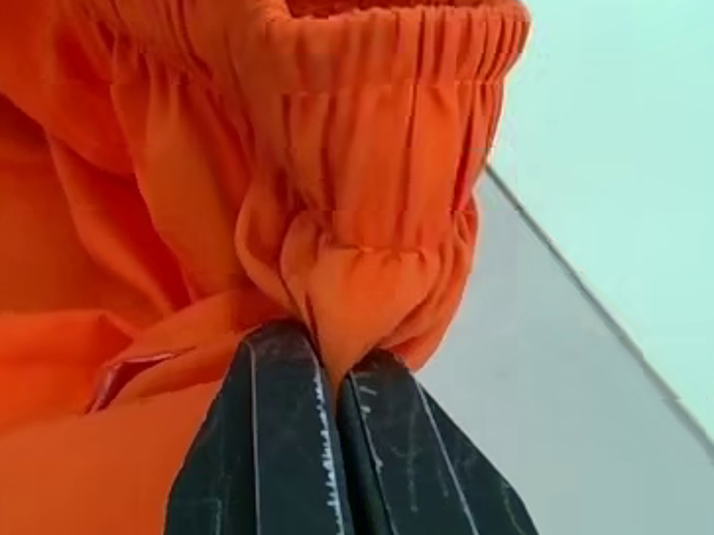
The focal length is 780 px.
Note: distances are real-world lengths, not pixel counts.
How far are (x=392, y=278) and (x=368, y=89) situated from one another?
0.067 feet

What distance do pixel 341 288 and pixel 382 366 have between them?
0.011 metres

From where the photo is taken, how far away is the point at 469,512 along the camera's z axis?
0.064 metres

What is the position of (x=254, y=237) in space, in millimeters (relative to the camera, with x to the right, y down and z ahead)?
(-13, -4, 97)

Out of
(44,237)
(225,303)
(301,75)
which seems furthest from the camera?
(44,237)

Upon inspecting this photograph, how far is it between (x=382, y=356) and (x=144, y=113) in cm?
6.8

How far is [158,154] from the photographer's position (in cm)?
12.0

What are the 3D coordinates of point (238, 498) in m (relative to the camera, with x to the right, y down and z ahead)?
(-0.010, 0.019, 0.062)

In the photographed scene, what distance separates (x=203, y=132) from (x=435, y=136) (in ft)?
0.142

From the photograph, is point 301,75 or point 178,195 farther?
point 178,195

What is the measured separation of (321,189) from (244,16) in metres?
0.022

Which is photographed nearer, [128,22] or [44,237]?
[128,22]

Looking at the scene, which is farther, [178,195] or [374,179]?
[178,195]

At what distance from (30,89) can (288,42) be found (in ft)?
0.370

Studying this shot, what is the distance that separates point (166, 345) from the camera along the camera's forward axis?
0.401 feet

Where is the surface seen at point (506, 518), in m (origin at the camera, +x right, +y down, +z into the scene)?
(0.012, 0.021, 0.065)

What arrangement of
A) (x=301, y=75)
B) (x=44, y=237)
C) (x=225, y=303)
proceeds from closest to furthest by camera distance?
(x=301, y=75)
(x=225, y=303)
(x=44, y=237)

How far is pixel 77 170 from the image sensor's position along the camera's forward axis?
0.175 m

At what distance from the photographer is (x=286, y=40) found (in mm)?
80

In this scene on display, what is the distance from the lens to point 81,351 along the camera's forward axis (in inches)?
6.83

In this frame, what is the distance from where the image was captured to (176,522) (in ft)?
0.200

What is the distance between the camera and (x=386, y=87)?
0.082 m

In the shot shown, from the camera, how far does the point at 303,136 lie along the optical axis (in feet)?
0.274
